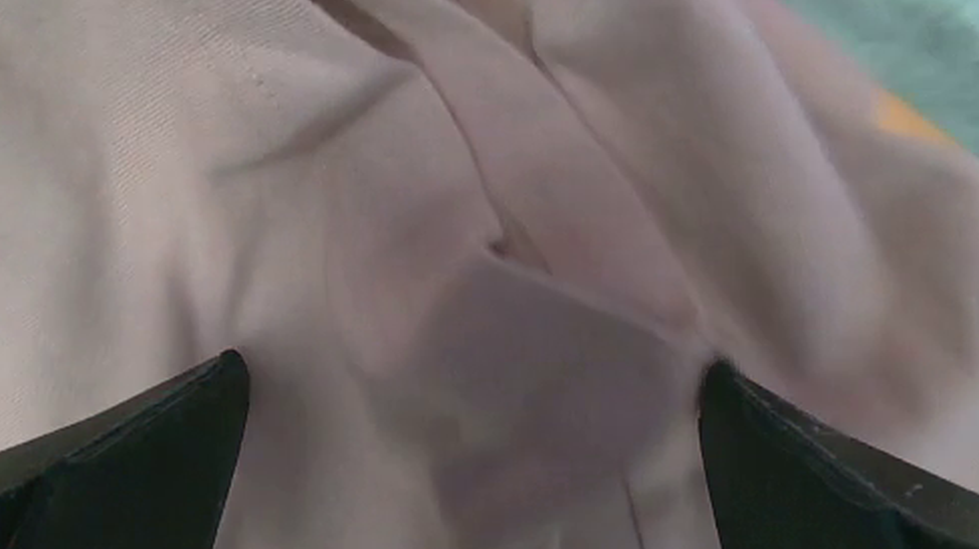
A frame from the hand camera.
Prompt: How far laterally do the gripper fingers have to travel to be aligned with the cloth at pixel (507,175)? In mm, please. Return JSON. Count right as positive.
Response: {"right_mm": 7}

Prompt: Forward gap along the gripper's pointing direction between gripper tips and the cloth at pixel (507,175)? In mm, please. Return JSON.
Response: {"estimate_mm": 31}

